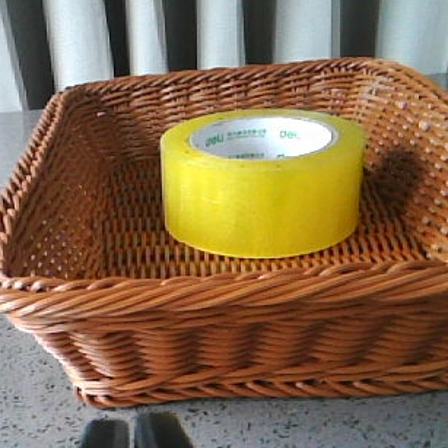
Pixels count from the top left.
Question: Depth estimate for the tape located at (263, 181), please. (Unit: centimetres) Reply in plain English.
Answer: The distance from the camera to the tape located at (263, 181) is 35.6 centimetres.

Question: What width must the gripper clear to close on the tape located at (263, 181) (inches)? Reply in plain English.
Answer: The physical width of the tape located at (263, 181) comes out to 4.2 inches.

